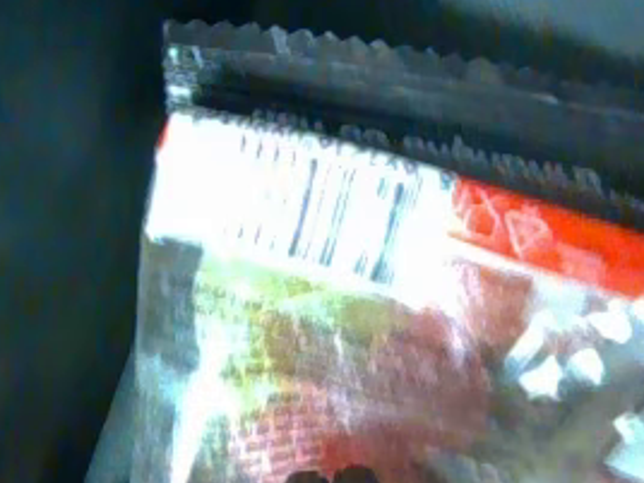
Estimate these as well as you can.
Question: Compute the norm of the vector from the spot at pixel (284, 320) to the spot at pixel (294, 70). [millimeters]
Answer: 32

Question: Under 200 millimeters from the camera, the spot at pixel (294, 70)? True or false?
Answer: true

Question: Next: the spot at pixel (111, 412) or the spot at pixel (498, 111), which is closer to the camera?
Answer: spot at pixel (498, 111)

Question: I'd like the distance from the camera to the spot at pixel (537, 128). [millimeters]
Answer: 103

